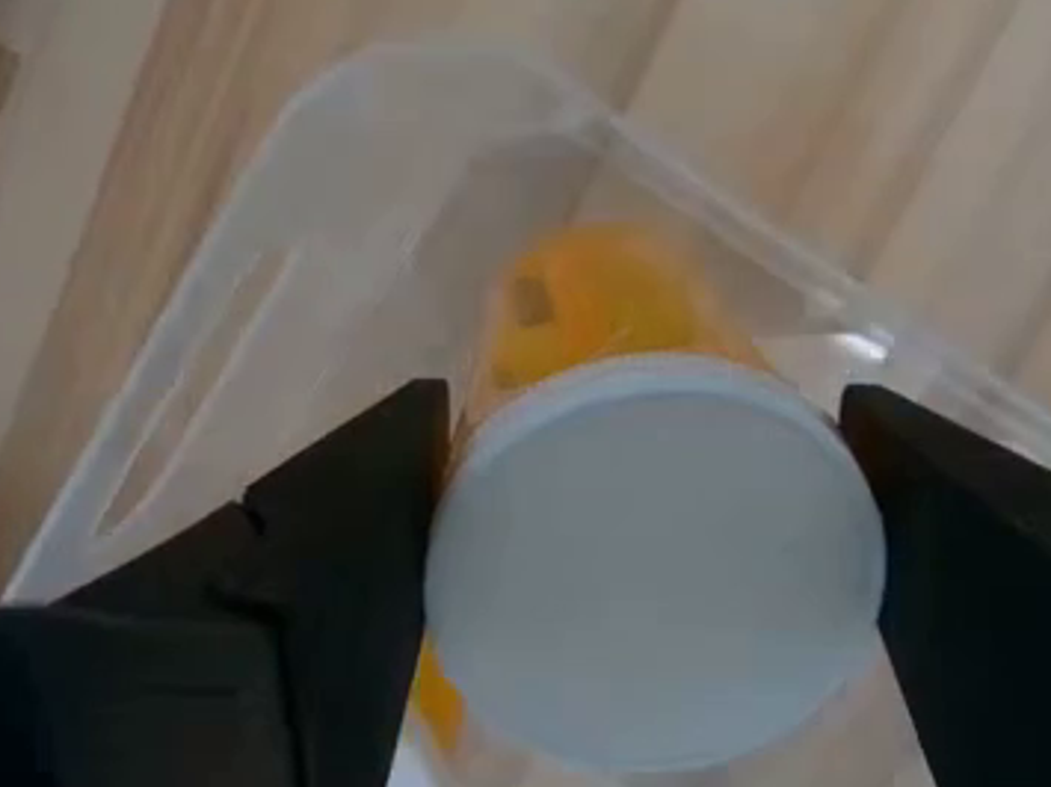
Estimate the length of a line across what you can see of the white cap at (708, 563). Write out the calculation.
Physical size ≈ 4.4 cm
Endpoints: (430, 563), (883, 563)
Size in the image = 883 − 430 = 453 px
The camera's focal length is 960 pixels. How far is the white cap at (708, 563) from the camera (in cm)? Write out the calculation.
Depth = focal length × physical size ÷ size in the image = 960 × 4.4 ÷ 453 = 9.3 cm
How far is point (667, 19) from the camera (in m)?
0.175
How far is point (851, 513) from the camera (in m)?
0.093
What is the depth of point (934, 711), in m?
0.084
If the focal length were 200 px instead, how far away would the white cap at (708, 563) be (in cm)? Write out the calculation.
Depth = focal length × physical size ÷ size in the image = 200 × 4.4 ÷ 453 = 1.9 cm
